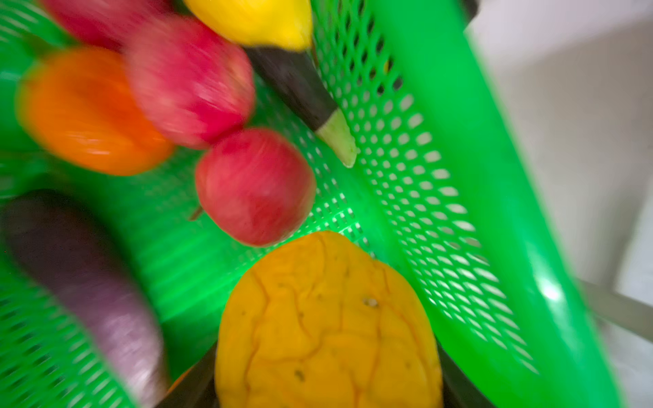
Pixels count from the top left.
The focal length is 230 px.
camera frame is x right, y down, z forward. where is the red apple, in inches?
Answer:
(-1.3, -0.3, 4.2)
